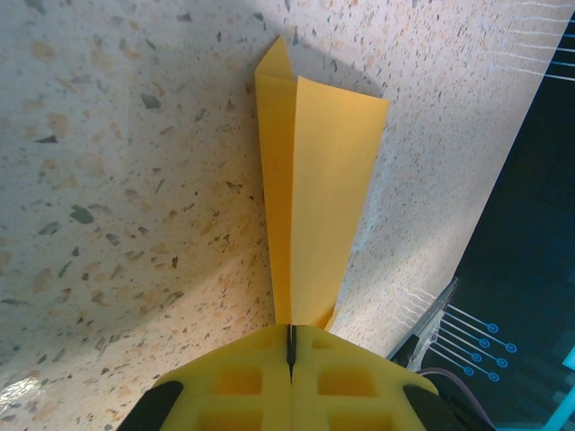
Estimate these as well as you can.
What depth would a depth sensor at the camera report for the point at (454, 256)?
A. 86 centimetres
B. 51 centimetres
B
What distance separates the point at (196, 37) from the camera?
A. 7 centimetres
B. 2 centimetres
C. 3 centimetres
A
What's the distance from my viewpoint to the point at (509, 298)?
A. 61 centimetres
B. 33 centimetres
A
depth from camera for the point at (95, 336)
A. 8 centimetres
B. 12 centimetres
A
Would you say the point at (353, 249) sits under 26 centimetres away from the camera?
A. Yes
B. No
A
